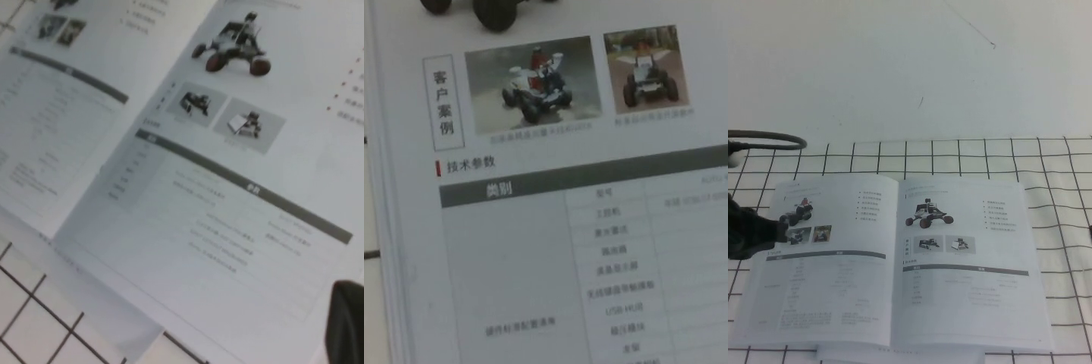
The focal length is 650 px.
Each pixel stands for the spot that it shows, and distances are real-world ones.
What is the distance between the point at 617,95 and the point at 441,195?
0.082 meters

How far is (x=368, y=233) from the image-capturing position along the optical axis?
246mm

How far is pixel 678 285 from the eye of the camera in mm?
257

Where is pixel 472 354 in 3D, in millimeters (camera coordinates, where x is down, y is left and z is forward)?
(63, 27, 241)

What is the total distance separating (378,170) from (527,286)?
0.072 m

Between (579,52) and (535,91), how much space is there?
0.082 feet

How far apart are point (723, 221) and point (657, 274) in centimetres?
3.6

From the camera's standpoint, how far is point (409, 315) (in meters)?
0.241

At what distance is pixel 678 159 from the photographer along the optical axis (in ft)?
0.872

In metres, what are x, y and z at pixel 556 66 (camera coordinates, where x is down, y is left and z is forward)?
(-0.047, -0.004, 0.266)

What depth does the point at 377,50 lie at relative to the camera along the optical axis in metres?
0.260

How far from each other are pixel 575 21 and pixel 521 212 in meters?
0.083

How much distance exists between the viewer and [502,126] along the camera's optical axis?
258mm

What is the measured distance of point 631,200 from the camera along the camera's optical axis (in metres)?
0.257

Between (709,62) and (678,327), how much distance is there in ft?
0.361

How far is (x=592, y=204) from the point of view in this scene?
25.5 centimetres

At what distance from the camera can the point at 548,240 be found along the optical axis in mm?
251

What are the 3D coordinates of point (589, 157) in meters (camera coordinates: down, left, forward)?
(-0.010, -0.018, 0.260)
